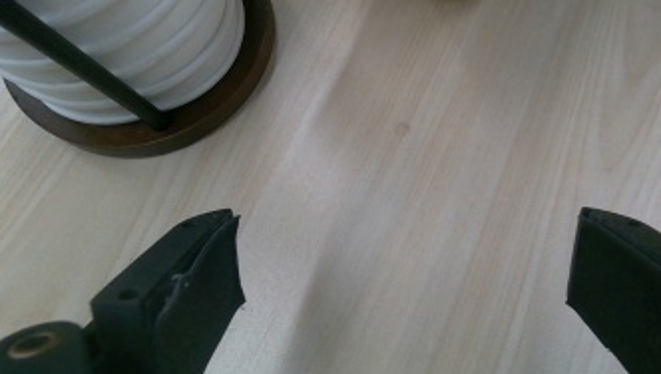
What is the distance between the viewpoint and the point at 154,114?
156 mm

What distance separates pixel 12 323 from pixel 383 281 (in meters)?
0.13

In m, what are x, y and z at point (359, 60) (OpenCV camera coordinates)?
(0.012, -0.053, 0.181)

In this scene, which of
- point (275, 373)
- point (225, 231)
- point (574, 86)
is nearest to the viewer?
point (225, 231)

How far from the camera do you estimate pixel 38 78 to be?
0.433 feet

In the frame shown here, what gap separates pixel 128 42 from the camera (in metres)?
0.13

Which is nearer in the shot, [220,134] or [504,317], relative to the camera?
[504,317]

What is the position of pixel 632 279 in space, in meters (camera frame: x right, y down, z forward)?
(0.049, 0.015, 0.066)

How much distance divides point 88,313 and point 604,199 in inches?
7.66

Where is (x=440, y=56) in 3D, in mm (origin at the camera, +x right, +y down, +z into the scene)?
(47, -55, 180)

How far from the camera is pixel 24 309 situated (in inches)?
6.22

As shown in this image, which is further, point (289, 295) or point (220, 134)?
point (220, 134)

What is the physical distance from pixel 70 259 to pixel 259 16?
117mm

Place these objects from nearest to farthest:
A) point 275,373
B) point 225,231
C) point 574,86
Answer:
point 225,231 < point 275,373 < point 574,86

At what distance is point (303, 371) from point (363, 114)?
0.10 meters

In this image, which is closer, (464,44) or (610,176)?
(610,176)

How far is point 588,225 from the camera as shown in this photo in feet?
0.25

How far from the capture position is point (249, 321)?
15.2cm

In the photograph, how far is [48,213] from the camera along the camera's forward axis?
0.17m

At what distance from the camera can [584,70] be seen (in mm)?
175

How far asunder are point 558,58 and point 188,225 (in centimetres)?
16.5

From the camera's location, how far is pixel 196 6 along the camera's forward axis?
0.14m

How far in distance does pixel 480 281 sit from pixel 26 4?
152 millimetres
